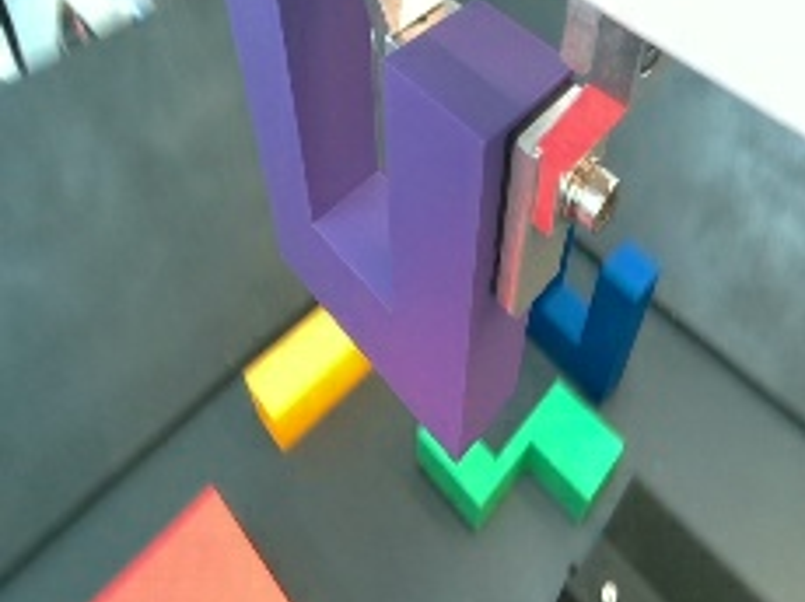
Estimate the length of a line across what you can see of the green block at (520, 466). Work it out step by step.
True span ≈ 12.7 cm
Opposite edges: (443, 492), (616, 435)
Span in pixels = sqrt((616 - 443)^2 + (492 - 435)^2) = 182 px
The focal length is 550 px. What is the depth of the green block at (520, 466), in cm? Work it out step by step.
Depth = focal length * true span / span in pixels = 550 * 12.7 / 182 = 38.4 cm
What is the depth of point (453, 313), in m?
0.148
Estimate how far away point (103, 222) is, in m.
0.385
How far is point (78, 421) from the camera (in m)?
0.379
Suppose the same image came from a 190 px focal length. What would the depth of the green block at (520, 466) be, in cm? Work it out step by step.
Depth = focal length * true span / span in pixels = 190 * 12.7 / 182 = 13.3 cm
